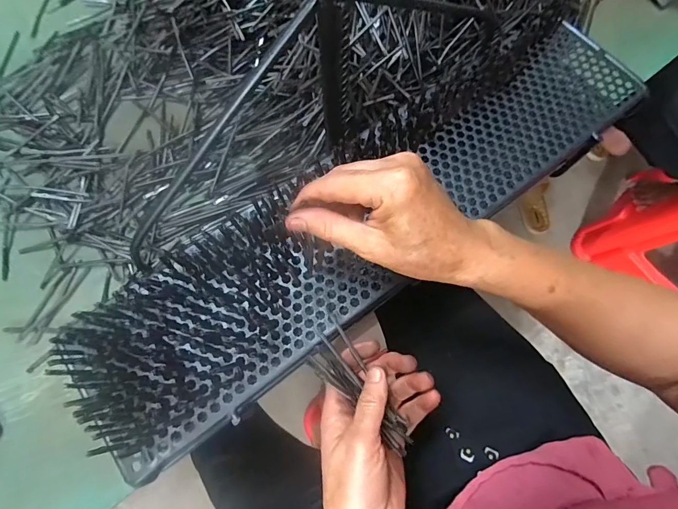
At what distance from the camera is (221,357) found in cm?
30.2

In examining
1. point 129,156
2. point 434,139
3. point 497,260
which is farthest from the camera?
point 129,156

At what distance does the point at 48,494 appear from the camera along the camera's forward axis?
0.344m

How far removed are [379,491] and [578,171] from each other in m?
1.222

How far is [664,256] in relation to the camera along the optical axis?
3.608 ft

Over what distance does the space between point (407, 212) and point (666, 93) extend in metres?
0.692

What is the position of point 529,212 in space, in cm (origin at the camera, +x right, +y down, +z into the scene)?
(56.8, -12.5, 108.3)

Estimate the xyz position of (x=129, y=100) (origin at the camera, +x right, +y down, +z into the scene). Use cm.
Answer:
(-27.1, -19.9, 46.9)

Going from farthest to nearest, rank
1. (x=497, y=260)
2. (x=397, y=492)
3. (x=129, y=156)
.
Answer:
(x=129, y=156) > (x=397, y=492) > (x=497, y=260)

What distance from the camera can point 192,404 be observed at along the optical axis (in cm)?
29.0

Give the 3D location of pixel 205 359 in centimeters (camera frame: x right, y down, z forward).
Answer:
(-11.1, 8.6, 30.0)

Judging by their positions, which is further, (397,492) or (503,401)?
(503,401)

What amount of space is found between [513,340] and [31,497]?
1.739ft

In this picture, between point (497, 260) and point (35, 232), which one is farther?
point (35, 232)

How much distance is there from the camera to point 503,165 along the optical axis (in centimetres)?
35.2

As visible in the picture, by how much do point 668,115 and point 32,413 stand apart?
99.5cm

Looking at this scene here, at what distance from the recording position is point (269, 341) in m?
0.305

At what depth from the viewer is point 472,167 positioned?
0.351 meters

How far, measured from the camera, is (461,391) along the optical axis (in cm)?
41.5

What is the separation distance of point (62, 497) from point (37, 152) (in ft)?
1.214

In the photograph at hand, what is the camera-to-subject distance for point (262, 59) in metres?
0.456

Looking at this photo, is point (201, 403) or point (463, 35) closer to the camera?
point (201, 403)

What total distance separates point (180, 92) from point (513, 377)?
0.537m
